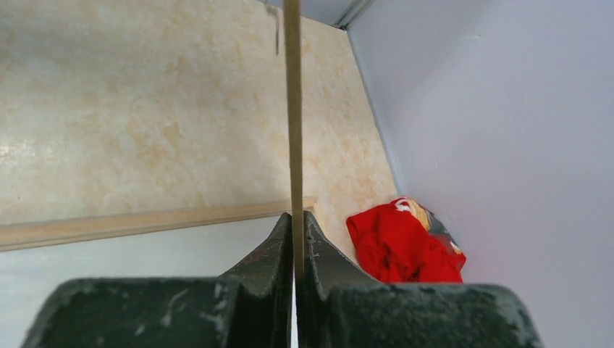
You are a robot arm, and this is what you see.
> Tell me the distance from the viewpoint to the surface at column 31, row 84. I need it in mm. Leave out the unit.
372
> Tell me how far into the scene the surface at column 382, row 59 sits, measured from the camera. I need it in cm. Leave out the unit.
76.3
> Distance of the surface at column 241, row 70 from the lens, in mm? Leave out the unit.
563
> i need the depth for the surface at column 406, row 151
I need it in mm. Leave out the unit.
717
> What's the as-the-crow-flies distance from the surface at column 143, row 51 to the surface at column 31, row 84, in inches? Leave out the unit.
5.9
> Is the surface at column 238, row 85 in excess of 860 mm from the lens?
No
